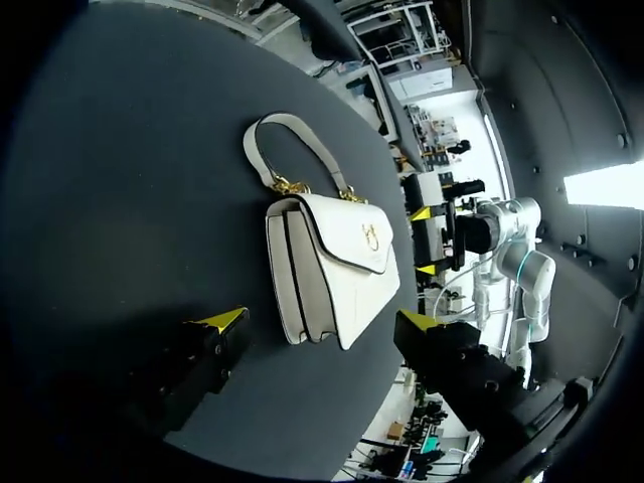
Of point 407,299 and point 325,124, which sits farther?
point 407,299

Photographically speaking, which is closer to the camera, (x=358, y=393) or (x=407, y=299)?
(x=358, y=393)

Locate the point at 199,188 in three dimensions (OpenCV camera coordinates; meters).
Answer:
(-0.094, -0.039, 0.141)

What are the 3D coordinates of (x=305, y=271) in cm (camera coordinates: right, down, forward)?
(-1.3, 2.6, 17.5)

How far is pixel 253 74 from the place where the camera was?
19.3cm

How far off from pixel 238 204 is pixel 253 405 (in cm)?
18.3

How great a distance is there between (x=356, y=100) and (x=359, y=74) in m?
1.73

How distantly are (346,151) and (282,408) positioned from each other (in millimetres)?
409

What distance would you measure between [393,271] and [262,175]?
237 millimetres

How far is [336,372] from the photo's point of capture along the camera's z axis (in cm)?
25.4

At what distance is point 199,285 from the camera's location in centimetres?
13.4

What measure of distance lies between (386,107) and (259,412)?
1590 millimetres

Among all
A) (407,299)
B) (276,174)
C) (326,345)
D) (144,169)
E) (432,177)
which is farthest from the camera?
(432,177)

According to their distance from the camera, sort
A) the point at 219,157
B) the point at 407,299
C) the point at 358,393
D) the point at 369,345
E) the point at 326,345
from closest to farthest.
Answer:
1. the point at 219,157
2. the point at 326,345
3. the point at 358,393
4. the point at 369,345
5. the point at 407,299

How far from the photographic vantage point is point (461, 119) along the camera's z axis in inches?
143.97

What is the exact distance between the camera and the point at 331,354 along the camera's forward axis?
9.88 inches

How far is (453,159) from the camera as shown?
154.45 inches

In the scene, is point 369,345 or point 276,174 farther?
point 369,345

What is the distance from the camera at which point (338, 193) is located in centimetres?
32.3

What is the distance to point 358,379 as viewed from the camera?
30.2cm

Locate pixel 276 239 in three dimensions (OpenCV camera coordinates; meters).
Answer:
(-0.040, 0.000, 0.187)

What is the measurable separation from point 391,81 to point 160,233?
4.62m

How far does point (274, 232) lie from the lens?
7.39 inches
